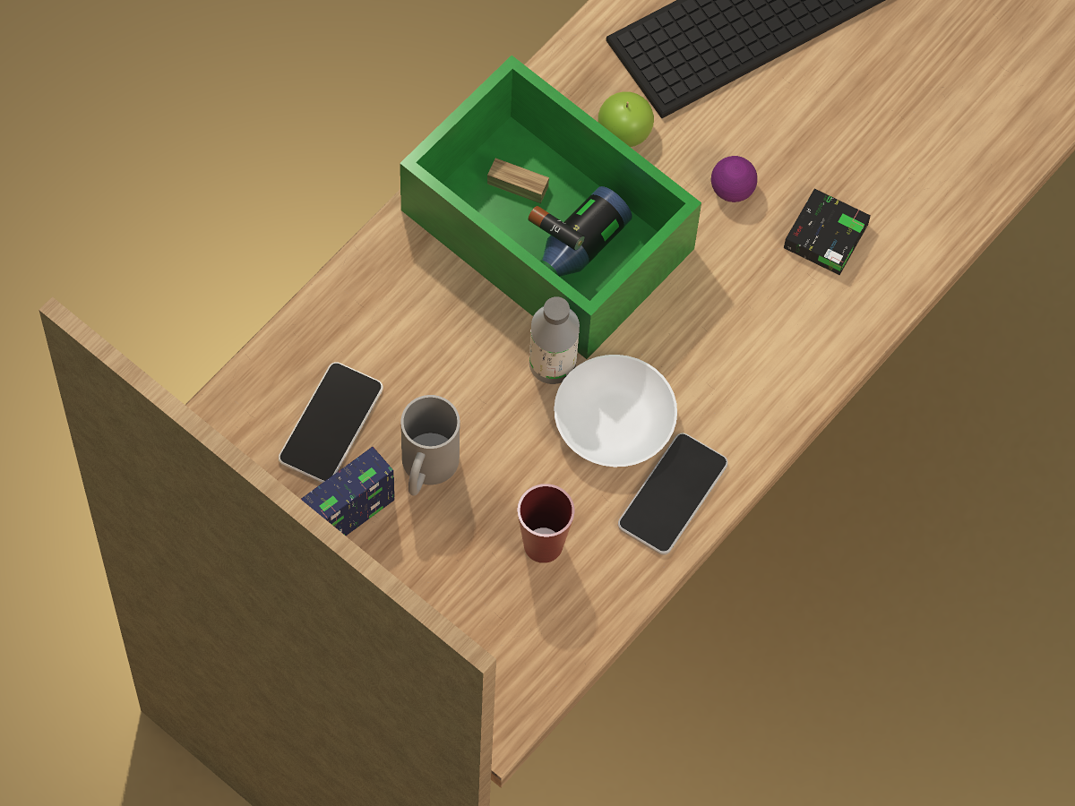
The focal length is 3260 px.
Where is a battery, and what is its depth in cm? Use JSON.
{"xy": [556, 227], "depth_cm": 388.8}
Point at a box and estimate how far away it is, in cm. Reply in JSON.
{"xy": [827, 231], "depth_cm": 395.3}
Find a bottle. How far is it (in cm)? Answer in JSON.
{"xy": [595, 227], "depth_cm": 391.2}
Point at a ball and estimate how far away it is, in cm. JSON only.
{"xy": [734, 178], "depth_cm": 394.8}
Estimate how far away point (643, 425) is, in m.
3.86
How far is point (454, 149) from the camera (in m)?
3.95
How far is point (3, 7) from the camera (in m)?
4.98
